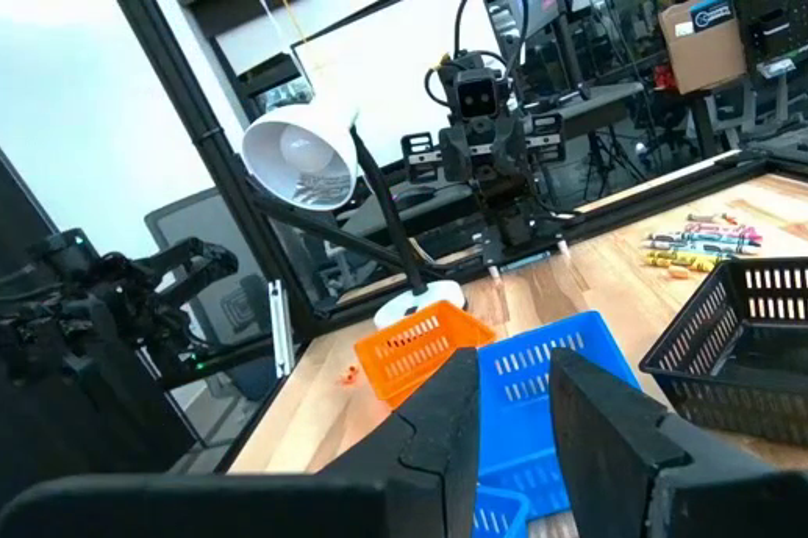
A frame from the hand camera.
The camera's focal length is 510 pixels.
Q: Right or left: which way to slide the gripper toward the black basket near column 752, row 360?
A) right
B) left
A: A
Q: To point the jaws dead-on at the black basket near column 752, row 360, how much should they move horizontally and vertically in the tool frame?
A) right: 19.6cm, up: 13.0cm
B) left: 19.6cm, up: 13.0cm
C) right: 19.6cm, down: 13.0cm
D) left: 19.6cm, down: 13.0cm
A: C
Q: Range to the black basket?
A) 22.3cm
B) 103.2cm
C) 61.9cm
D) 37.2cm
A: D
